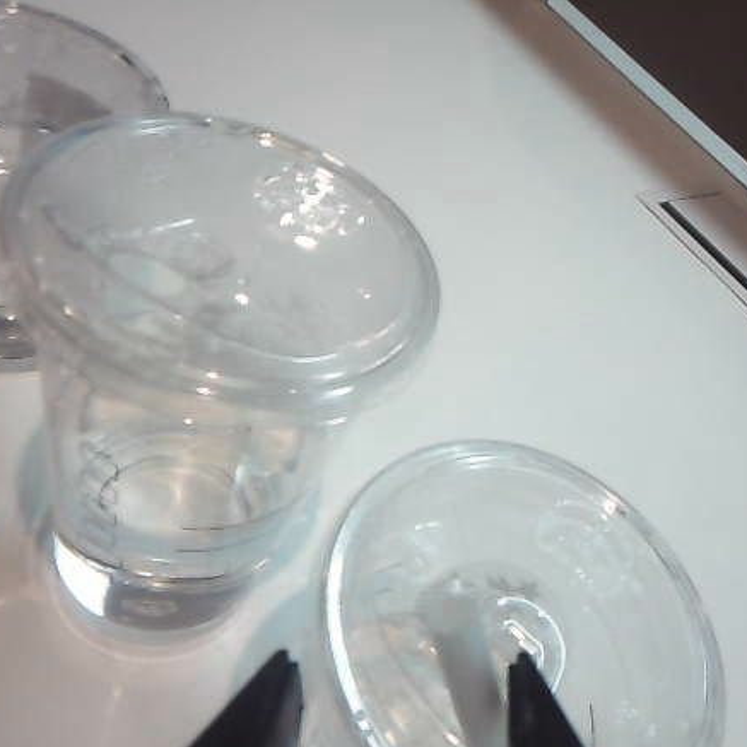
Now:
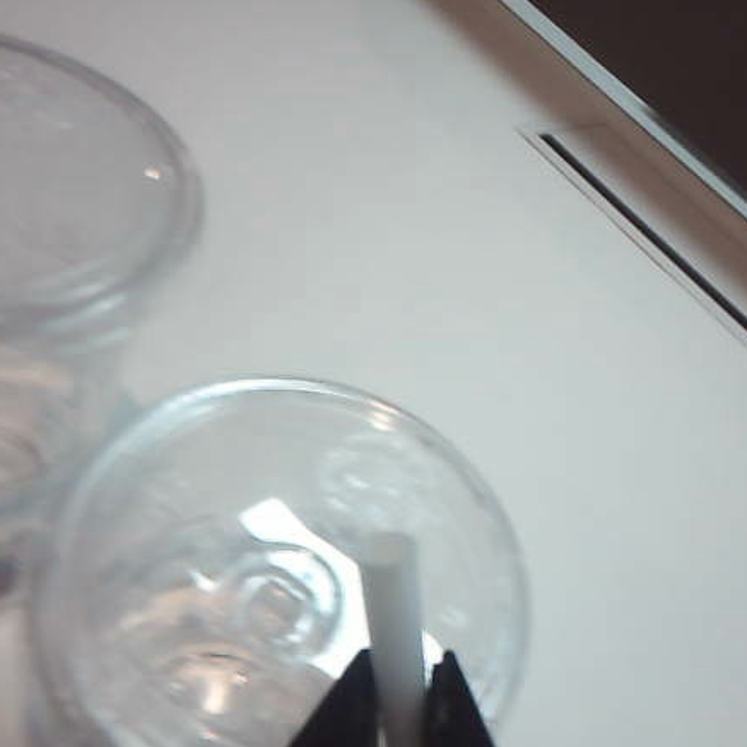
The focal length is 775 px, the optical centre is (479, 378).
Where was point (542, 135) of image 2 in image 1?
[662, 204]
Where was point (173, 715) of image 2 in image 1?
[438, 738]
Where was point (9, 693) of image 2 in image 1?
[212, 704]
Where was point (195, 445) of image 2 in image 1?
[436, 502]
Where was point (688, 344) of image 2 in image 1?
out of view
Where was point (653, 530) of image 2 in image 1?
out of view
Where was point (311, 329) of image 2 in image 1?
[456, 384]
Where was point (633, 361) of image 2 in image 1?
out of view
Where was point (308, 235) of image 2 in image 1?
[452, 295]
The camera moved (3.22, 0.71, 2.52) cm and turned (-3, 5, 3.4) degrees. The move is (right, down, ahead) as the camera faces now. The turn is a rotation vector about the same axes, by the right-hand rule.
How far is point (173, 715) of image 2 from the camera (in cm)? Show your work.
Same point in image 1: (438, 738)
Lens distortion: small
Corrected for the turn = (438, 738) rotated by (3, -5, -3.4) degrees = (391, 696)
Parallax in x = 391 - 173 = 218 px
Pixels from centre = 391 - 479 = -88 px
Depth = (focal length × move right - pixels from centre × move ahead) / parallax = (775 × 3.22 - (-88) × 2.52) / 218 = (2495.5 - (-221.76)) / 218 = 2717.26 / 218 = 12.5 cm
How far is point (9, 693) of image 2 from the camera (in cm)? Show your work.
Same point in image 1: (212, 704)
Lens distortion: small
Corrected for the turn = (212, 704) rotated by (3, -5, -3.4) degrees = (160, 684)
Parallax in x = 160 - 9 = 151 px
Pixels from centre = 160 - 479 = -319 px
Depth = (focal length × move right - pixels from centre × move ahead) / parallax = (775 × 3.22 - (-319) × 2.52) / 151 = (2495.5 - (-803.88)) / 151 = 3299.38 / 151 = 21.9 cm
